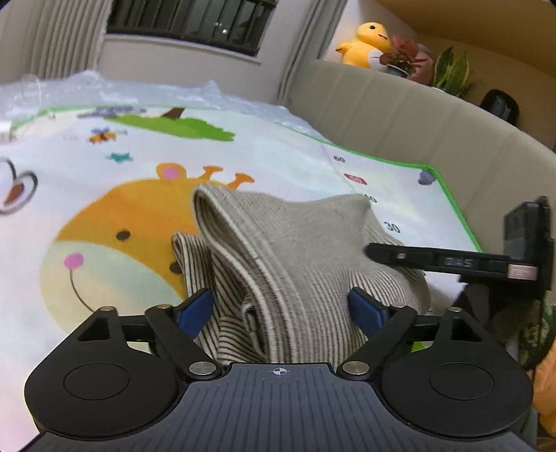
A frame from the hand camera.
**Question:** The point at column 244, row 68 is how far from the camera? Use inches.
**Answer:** 68.9 in

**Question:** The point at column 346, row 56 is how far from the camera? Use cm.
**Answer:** 103.8 cm

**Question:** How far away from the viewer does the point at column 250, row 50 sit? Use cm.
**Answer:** 172.2 cm

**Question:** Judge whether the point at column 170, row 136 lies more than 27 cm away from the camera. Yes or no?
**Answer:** yes

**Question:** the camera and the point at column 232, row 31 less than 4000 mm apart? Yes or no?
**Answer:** yes

